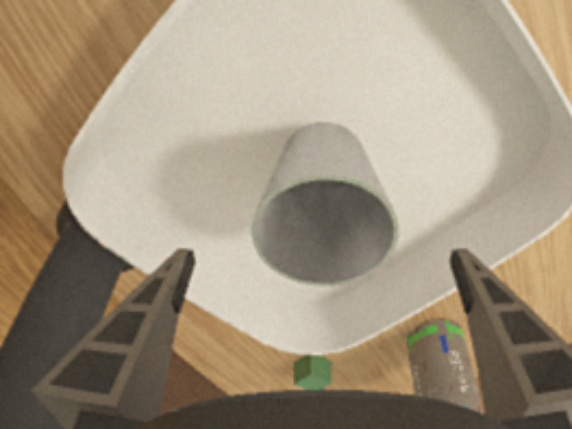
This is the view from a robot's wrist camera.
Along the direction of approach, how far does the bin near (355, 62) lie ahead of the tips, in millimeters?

about 188 mm

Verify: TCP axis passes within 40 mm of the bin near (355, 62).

yes

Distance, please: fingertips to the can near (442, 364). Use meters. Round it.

about 0.33 m

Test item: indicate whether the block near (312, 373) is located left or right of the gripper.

left

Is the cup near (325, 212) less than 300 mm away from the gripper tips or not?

yes

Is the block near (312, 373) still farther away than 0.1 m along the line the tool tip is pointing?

yes

